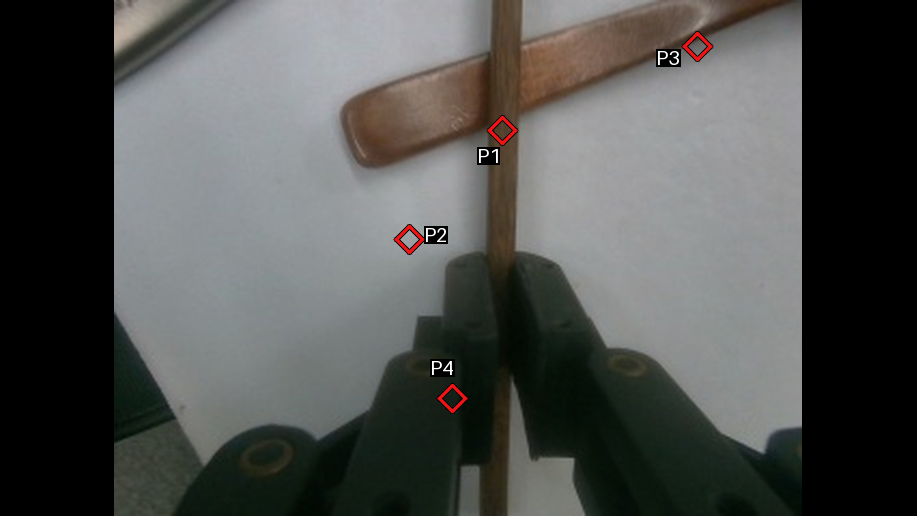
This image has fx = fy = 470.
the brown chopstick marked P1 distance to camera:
10.0 cm
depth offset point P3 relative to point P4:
4.6 cm
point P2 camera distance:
10.9 cm
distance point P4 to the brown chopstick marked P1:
6.1 cm
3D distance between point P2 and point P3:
8.0 cm
